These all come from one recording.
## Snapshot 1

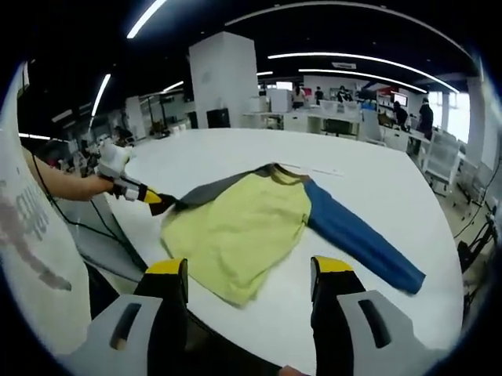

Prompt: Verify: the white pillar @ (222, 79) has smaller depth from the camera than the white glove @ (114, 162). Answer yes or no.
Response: no

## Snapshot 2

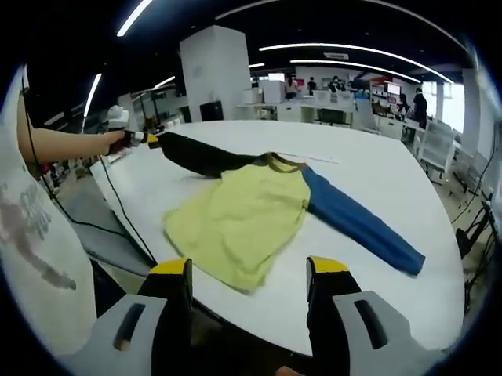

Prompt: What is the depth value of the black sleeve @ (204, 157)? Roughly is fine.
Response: Somewhere near 51 centimeters.

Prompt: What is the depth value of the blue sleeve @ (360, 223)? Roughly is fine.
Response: About 29 centimeters from the camera.

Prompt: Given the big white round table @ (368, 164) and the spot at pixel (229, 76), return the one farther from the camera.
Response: The spot at pixel (229, 76), I'd say.

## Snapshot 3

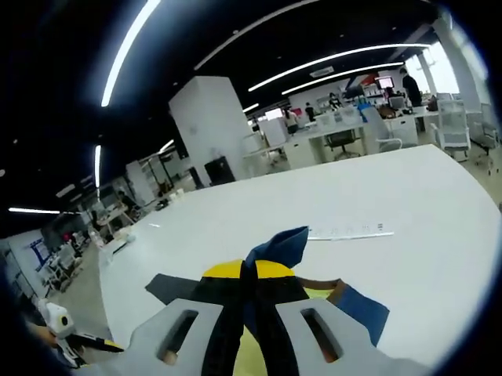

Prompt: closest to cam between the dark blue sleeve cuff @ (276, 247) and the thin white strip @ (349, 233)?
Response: It's the dark blue sleeve cuff.

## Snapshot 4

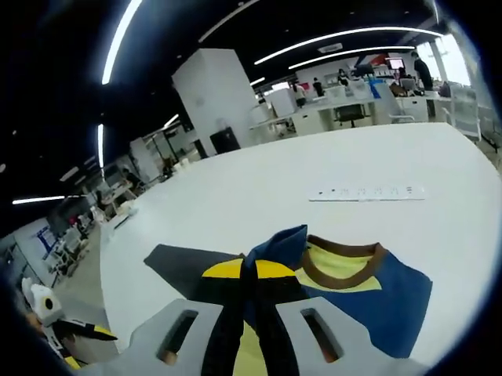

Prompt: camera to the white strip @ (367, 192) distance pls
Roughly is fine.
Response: The depth is 30 centimeters.

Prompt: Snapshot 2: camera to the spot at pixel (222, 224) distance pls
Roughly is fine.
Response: The camera is 35 centimeters from the spot at pixel (222, 224).

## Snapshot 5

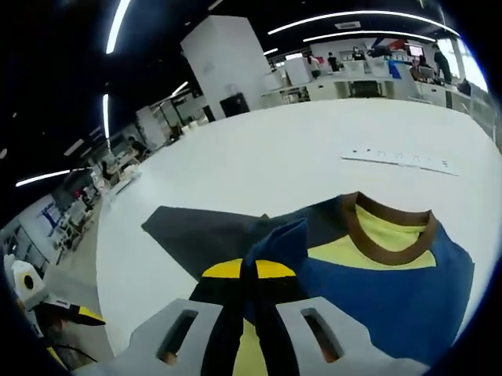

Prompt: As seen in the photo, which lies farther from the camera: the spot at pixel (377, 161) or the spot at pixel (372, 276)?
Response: The spot at pixel (377, 161), by depth.

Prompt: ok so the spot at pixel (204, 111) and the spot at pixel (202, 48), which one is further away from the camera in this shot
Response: The spot at pixel (204, 111) lies farther out.

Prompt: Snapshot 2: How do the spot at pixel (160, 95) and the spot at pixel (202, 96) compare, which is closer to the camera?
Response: Closer: the spot at pixel (202, 96)

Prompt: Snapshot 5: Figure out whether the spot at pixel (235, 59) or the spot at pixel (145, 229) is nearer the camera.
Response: That would be the spot at pixel (145, 229).

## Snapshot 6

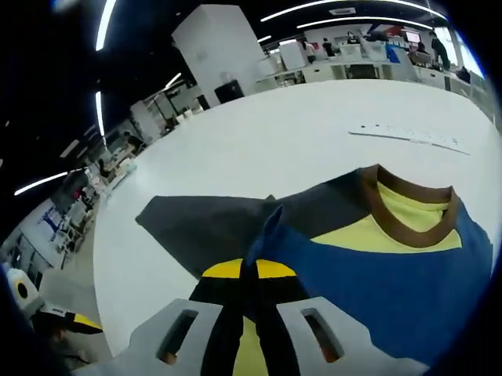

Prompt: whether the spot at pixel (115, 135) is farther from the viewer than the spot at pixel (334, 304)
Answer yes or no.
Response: yes

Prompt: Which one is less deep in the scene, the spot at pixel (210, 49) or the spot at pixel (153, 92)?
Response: the spot at pixel (210, 49)

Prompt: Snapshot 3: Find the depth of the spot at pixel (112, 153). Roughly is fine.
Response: Estimated at 385 centimeters.

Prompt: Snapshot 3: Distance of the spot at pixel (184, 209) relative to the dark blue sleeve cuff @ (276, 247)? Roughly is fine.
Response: They're about 114 centimeters apart.

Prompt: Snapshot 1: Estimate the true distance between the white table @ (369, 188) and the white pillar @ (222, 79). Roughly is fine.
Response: Roughly 309 centimeters.

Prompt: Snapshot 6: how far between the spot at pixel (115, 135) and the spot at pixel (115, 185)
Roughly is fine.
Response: It comes to 493 centimeters.

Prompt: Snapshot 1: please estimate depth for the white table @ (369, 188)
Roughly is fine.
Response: Close to 44 centimeters.

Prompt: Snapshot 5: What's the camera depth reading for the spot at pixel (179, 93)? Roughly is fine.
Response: That's 472 centimeters.

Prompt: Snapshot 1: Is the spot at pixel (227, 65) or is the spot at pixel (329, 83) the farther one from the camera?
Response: The spot at pixel (329, 83) is further.

